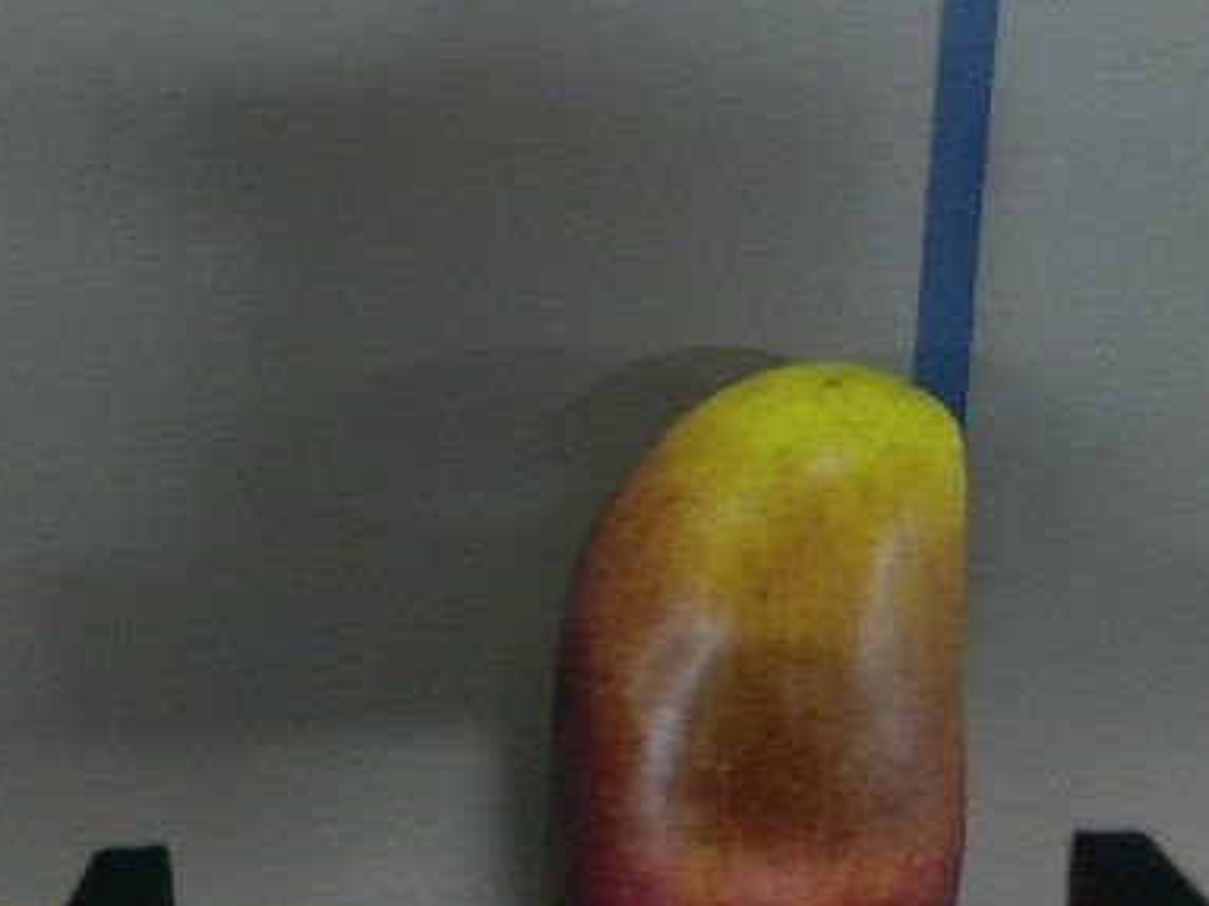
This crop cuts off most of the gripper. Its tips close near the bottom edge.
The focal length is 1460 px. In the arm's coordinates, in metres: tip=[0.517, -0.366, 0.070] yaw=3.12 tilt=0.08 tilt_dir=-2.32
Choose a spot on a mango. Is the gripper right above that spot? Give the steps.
Mango: at (759, 705)
Spot straight below the gripper: (555, 677)
Gap right in the image ≈ 0.029 m
Gap up in the image ≈ 0.000 m
Image right, in the arm's axes = (cos(yaw), sin(yaw)) = (cos(3.12), sin(3.12)) = (-1.000, 0.022)
Image up, in the arm's axes = (-sin(yaw), cos(yaw)) = (-0.022, -1.000)
Move = gap right × image right + gap up × image up = 0.029 × (-1.000, 0.022) + 0.000 × (-0.022, -1.000) = (-0.029, 0.001) m
Goal = tip + move = (0.517, -0.366) + (-0.029, 0.001) = (0.488, -0.365) m
Length of the move = √((-0.029)² + 0.001²) = 0.029 m
Lined up (within 0.02 m)? 0.029 ≥ 0.02, so no
